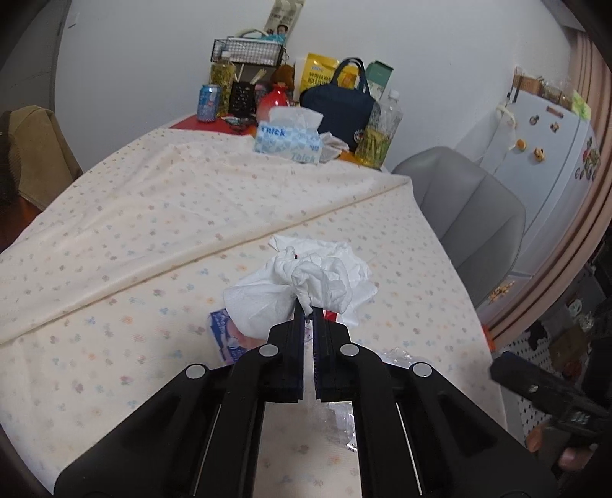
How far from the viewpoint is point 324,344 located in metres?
0.09

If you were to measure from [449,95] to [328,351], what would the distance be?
4.109ft

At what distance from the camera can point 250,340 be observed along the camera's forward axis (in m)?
0.16

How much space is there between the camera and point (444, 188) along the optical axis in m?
0.64

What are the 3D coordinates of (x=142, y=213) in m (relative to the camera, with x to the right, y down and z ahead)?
(-0.204, -0.039, 0.240)

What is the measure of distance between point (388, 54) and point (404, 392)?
112.7 centimetres

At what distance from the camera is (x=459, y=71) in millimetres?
710

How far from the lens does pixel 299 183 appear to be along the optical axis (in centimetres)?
40.0

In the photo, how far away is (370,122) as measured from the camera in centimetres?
56.9

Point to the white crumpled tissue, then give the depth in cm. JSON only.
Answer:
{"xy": [306, 285], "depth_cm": 11.9}

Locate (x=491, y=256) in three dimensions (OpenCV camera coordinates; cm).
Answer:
(51.6, 3.2, 50.4)

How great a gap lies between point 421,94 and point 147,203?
1128mm

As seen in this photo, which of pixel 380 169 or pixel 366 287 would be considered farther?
pixel 380 169

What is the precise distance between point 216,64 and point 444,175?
0.82m

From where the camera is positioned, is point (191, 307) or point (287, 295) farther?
point (191, 307)

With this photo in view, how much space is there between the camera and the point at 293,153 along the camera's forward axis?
45.1cm

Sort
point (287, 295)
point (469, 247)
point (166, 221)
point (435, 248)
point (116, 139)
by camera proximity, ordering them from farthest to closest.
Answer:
point (116, 139), point (469, 247), point (435, 248), point (166, 221), point (287, 295)

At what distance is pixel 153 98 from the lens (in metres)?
0.76
